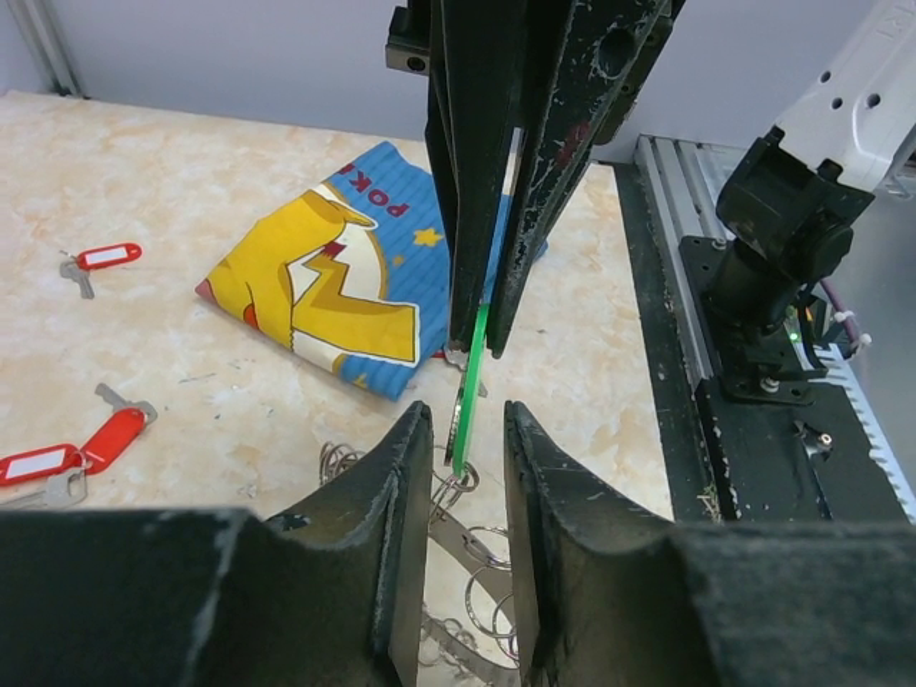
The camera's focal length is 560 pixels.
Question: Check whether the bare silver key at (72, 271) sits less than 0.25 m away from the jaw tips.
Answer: no

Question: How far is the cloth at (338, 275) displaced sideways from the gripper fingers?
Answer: left 103 mm

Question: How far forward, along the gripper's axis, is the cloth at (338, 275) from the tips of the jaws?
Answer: approx. 243 mm

